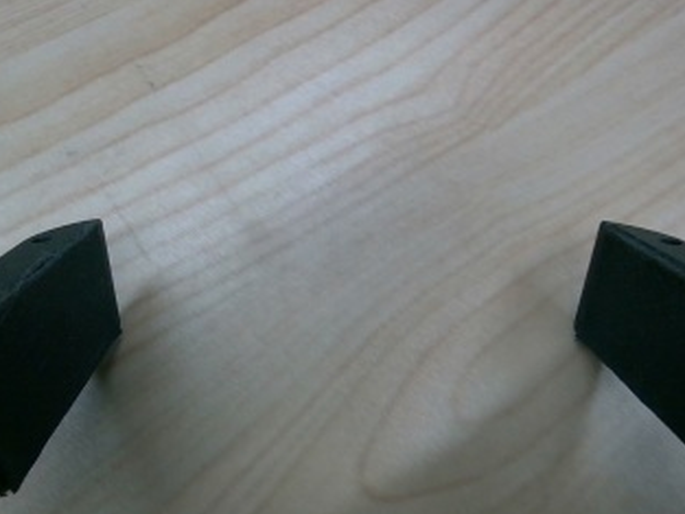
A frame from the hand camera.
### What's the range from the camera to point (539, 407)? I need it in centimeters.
9 centimeters

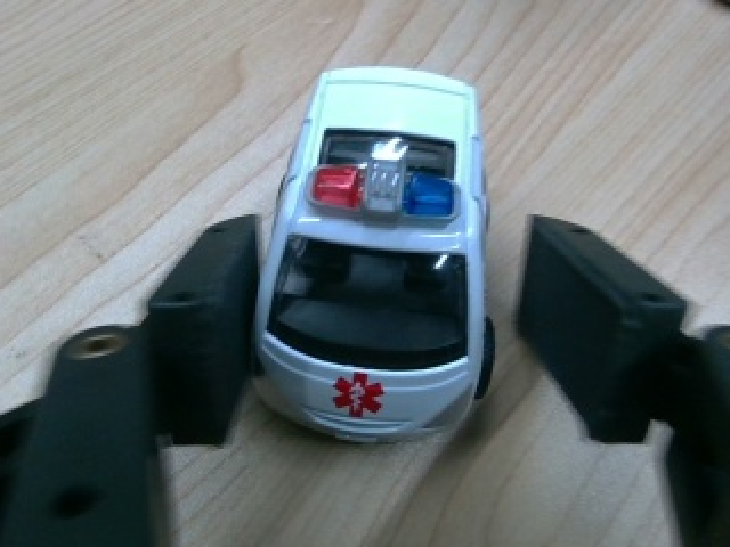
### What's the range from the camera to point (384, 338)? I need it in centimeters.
8 centimeters

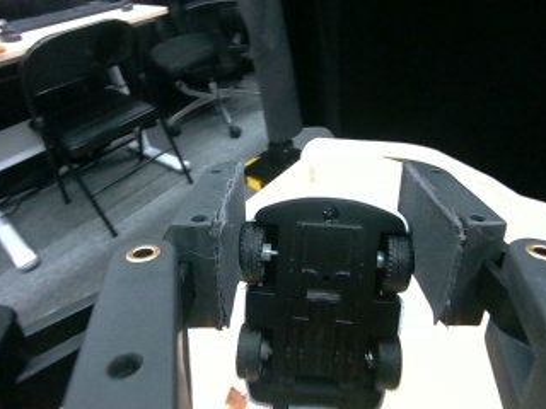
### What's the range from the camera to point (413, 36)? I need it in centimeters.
93 centimeters

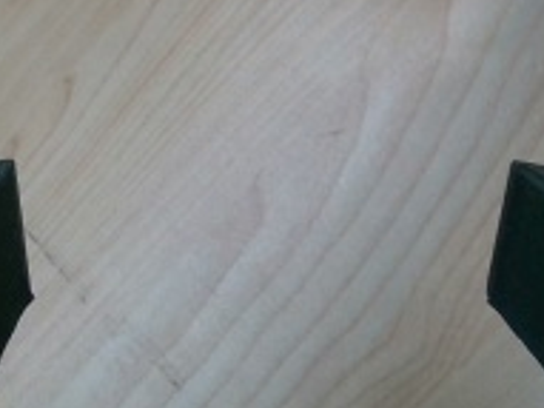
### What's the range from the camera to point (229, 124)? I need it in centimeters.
22 centimeters

